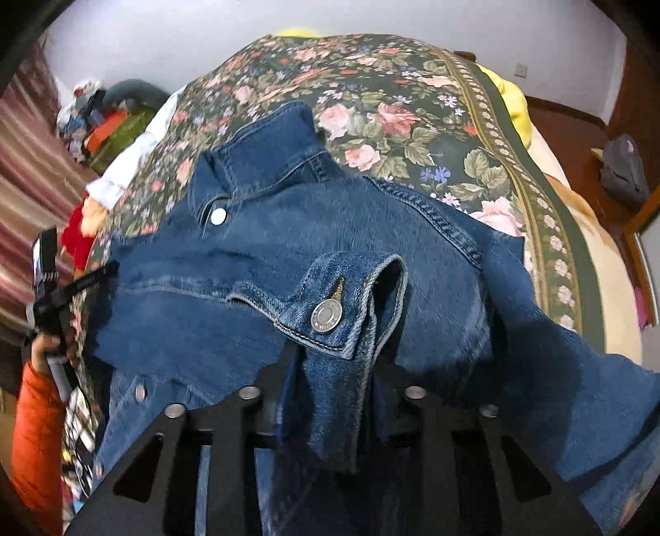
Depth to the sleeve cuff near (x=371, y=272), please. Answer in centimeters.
10.9 centimeters

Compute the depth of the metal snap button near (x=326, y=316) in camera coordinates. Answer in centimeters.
11.1 centimeters

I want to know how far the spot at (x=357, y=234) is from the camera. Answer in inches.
6.3 inches

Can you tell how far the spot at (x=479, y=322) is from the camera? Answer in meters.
0.113 meters

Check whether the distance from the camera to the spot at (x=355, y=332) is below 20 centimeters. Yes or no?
yes

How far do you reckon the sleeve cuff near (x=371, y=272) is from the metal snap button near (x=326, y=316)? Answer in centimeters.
2.7 centimeters

